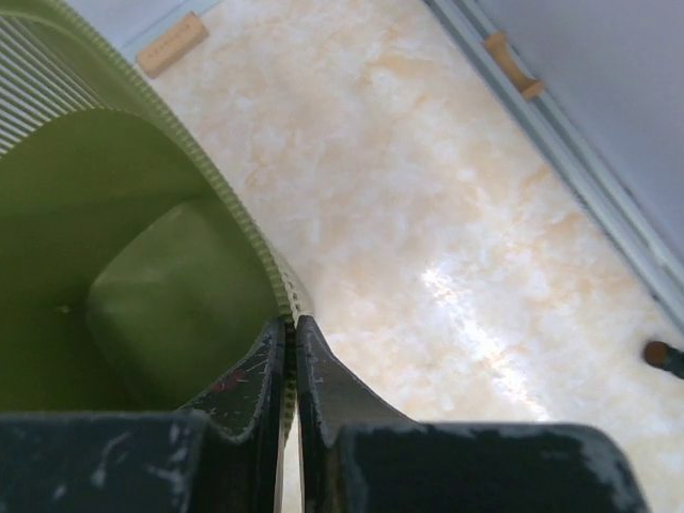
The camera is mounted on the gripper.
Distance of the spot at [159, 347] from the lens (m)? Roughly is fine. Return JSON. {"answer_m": 0.32}
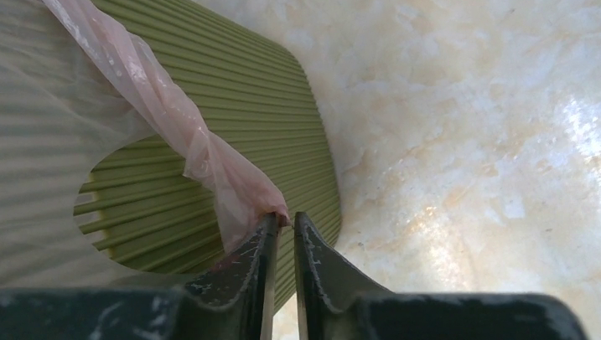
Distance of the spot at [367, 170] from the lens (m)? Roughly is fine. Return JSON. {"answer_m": 0.27}
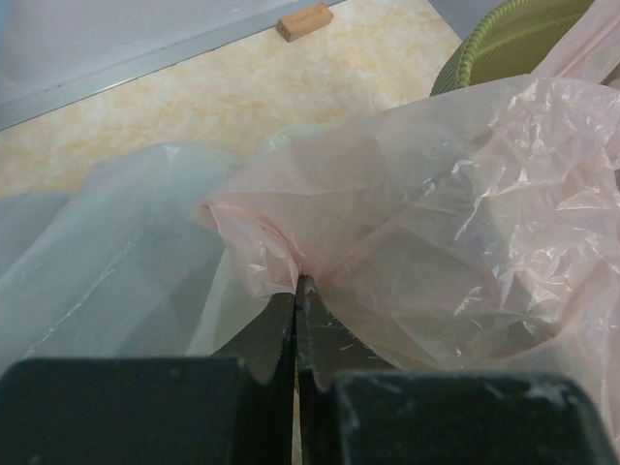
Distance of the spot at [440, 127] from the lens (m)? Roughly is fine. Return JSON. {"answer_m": 0.12}
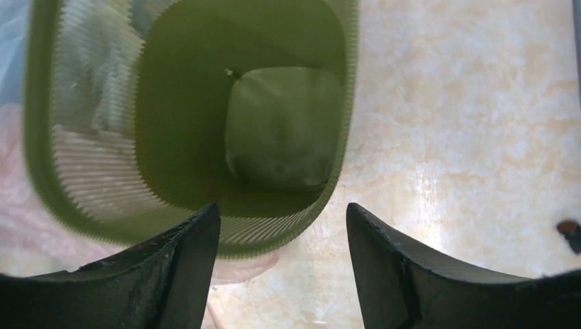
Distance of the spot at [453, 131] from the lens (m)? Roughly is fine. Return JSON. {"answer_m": 0.42}
